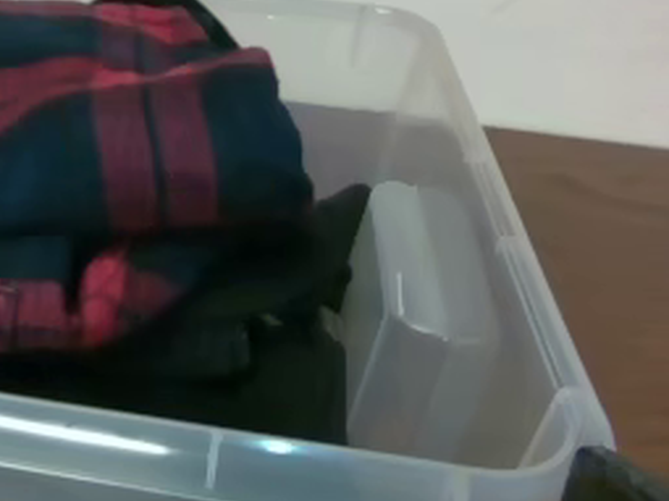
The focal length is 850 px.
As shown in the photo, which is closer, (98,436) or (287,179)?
(98,436)

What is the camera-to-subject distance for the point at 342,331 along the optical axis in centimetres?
30.3

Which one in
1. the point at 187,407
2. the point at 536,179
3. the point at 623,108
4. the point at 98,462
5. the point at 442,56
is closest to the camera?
the point at 98,462

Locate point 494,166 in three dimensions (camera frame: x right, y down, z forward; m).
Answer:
(0.046, -0.025, 0.269)

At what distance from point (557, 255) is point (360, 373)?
0.244 metres

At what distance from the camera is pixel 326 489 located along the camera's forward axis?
15.5 centimetres

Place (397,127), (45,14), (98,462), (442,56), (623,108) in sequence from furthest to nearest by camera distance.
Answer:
(623,108) > (397,127) > (442,56) > (45,14) > (98,462)

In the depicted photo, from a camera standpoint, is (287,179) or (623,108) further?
(623,108)

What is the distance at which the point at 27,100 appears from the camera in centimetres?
22.0

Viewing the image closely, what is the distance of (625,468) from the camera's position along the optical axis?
0.317 ft

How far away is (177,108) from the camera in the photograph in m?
0.219

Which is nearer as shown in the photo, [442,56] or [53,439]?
[53,439]

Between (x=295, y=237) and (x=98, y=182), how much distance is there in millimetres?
75

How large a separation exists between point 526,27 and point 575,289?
0.677 feet

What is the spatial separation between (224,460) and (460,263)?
13.1cm

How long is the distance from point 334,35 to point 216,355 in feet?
0.567

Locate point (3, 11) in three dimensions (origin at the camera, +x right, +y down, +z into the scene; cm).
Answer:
(-11.2, -8.2, 27.3)

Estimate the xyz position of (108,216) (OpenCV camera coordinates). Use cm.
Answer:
(-5.8, -0.9, 21.2)

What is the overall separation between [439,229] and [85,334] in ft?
0.407

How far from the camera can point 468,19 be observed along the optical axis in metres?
0.588

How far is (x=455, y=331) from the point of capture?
24.8cm

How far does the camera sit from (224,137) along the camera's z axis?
0.218m

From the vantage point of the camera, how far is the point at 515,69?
60.9 centimetres
